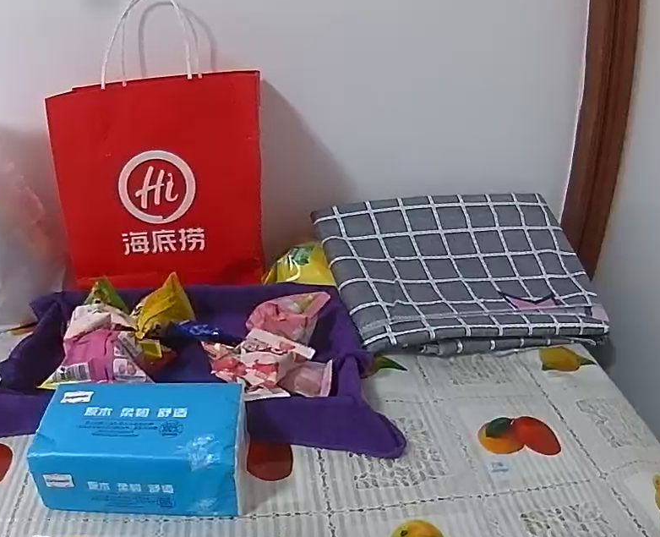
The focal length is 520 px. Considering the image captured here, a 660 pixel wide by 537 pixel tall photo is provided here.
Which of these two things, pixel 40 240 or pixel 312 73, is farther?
pixel 312 73

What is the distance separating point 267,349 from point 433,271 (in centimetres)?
26.1

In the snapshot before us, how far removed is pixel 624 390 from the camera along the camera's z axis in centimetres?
66.2

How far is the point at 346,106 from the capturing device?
25.89 inches

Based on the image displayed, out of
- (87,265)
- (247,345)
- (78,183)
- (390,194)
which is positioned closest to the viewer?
(247,345)

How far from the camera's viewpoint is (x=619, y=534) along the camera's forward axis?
0.324 metres

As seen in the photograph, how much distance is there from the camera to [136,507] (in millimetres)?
323

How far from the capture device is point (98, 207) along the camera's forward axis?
0.540 meters

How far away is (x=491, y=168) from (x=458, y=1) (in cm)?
24.3

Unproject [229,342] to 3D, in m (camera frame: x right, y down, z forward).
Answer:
(-0.099, 0.071, 0.503)

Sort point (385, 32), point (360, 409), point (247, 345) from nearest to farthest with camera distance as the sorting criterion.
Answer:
point (360, 409), point (247, 345), point (385, 32)

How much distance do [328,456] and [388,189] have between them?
410 millimetres

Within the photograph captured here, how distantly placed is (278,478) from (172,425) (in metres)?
0.095

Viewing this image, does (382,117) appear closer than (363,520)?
No

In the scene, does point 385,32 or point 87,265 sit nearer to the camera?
point 87,265

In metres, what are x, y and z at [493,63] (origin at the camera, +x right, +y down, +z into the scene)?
(0.224, -0.291, 0.658)

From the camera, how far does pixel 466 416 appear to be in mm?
450

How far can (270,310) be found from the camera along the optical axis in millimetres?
494

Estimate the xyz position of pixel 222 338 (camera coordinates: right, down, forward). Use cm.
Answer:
(-10.5, 6.7, 49.9)

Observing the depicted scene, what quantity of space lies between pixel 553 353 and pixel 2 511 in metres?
0.583

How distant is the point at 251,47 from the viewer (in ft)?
1.987

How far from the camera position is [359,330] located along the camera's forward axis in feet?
1.727

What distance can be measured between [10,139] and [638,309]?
2.871ft
